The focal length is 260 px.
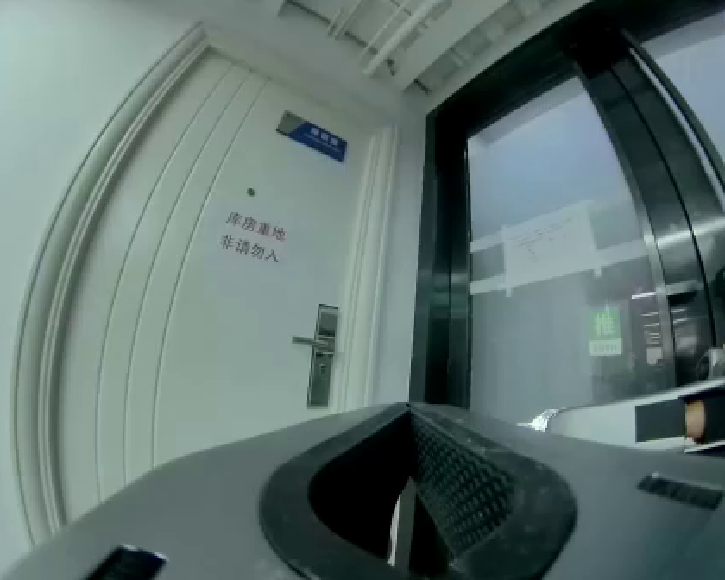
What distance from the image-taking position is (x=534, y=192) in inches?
32.82

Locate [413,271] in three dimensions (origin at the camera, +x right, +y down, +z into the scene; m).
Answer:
(0.217, -0.078, 1.092)

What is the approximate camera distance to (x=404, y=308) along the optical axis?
1.027 m

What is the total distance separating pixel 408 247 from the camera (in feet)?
3.607

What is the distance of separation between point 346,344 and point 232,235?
49.5 centimetres

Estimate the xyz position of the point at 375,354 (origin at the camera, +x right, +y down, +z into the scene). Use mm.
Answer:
(43, 229, 905)

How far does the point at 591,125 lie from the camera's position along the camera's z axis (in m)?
0.650

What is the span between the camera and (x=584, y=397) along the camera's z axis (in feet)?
1.757

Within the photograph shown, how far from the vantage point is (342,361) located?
85.3 centimetres

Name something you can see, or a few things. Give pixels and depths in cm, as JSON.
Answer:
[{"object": "green sticker", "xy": [605, 334], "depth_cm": 53.2}, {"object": "white panelled door", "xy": [175, 344], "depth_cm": 62.7}]

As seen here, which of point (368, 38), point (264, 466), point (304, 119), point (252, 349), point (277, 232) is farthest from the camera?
point (368, 38)

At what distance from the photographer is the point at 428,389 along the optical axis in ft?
3.042

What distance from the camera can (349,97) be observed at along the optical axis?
3.519ft

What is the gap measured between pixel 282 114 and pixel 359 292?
2.481ft

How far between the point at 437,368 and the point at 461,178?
0.927 meters

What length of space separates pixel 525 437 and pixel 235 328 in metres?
0.776

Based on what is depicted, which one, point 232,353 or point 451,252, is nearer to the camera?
point 232,353

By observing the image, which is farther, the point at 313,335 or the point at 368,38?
the point at 368,38
